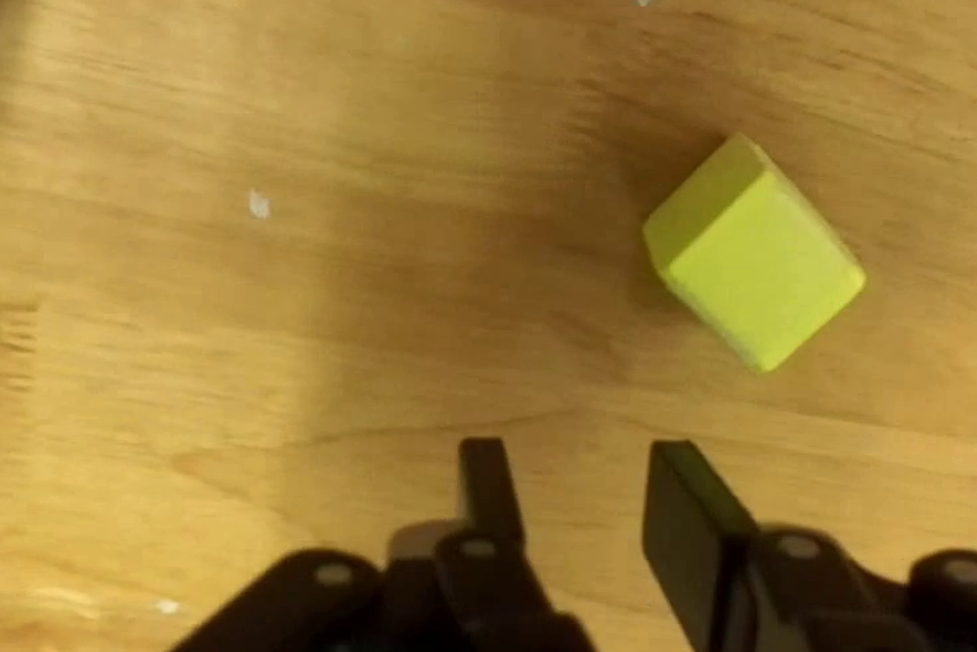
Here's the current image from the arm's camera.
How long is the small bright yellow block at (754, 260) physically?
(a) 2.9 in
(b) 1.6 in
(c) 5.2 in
(b)
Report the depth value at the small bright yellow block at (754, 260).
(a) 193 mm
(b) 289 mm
(a)
